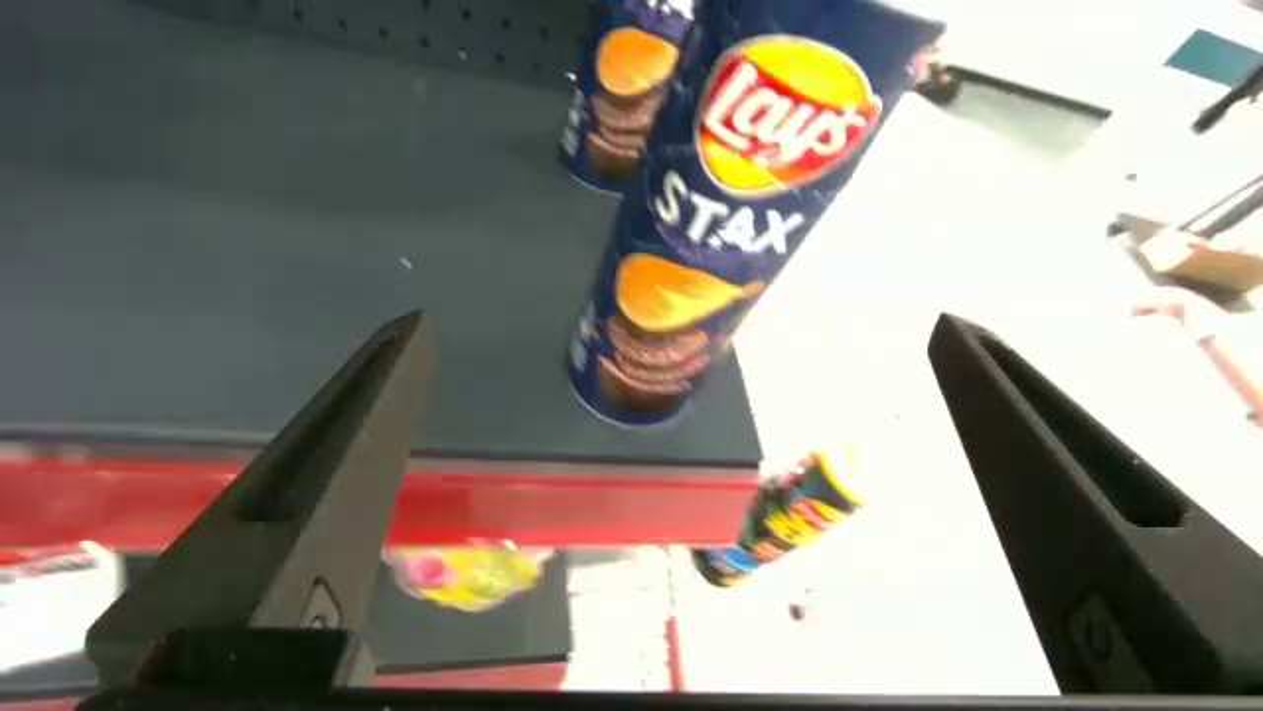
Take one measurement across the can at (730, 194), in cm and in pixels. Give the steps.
True size ≈ 5.7 cm
Edge pixels: (650, 141), (802, 241)
Size in pixels = √((802 - 650)² + (241 - 141)²) = 182 px
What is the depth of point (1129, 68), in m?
3.447
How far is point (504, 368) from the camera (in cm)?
29.0
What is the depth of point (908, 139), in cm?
258.6
